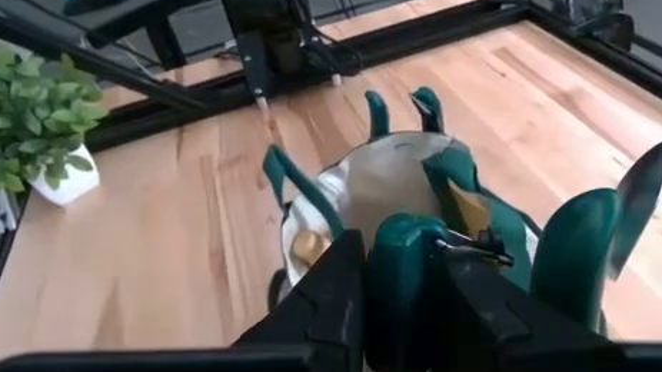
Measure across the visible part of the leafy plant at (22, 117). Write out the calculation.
True size ~ 13.7 cm
Endpoints: (14, 191), (30, 56)
Size in the image = sqrt((30 - 14)**2 + (191 - 56)**2) = 136 px
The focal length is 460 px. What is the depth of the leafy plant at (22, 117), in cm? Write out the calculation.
Depth = focal length * true size / size in the image = 460 * 13.7 / 136 = 46.3 cm
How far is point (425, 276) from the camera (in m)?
0.088
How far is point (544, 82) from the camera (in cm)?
56.8
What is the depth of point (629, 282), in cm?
35.2
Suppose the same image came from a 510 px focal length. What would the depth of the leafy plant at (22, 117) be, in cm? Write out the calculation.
Depth = focal length * true size / size in the image = 510 * 13.7 / 136 = 51.4 cm
